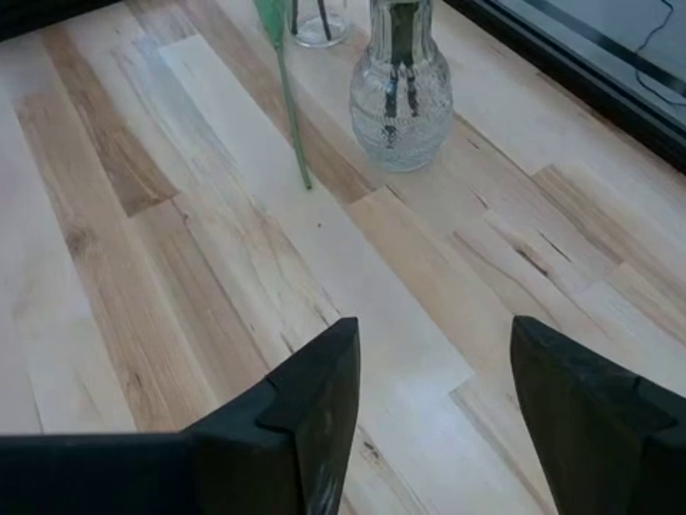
[INFO] pixel (632, 362) camera depth: 25.8cm
[INFO] pixel (436, 435) ↔ pixel (658, 364) distance: 14.0cm
[INFO] camera-to-pixel (435, 268) distance: 30.8cm
[INFO] pixel (480, 105) depth value: 38.7cm
[INFO] nearest to cam (pixel (436, 435)|pixel (50, 402)): pixel (436, 435)
[INFO] pixel (658, 364)/pixel (115, 324) closer to camera: pixel (658, 364)
